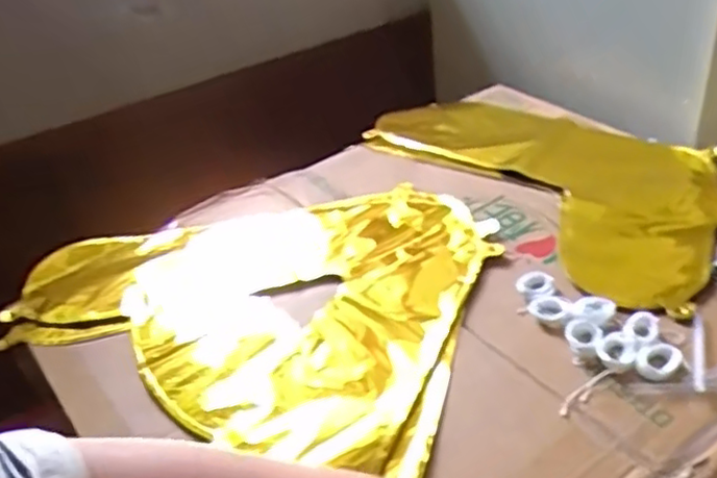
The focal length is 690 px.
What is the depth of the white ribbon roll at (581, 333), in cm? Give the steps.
Endpoints: (564, 333), (603, 333)
True size: about 2.7 cm
Size in pixels = 603 - 564 = 39 px
Distance = focal length * true size / size in pixels = 690 * 2.7 / 39 = 47.8 cm
